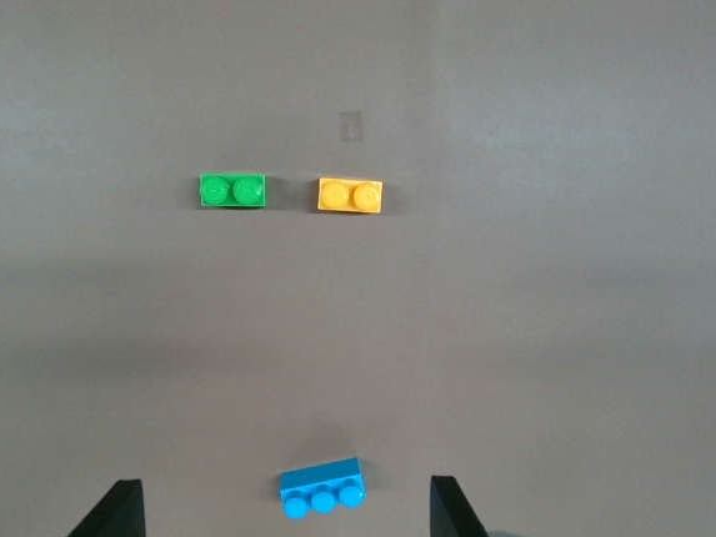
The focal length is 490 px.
Measure longest side of the block @ [320, 486]. Round it.

About 9 cm, I think.

I'm curious how long the green brick @ [220, 189] is. Round it.

I'd say 6 cm.

Find the true width of the block @ [320, 486]. Round it.

That'd be about 5 cm.

How wide is the green brick @ [220, 189], so I know how far to open the claw? Round it.

Somewhere near 3 cm.

i need the depth for the block @ [320, 486]
Round it.

Close to 55 cm.

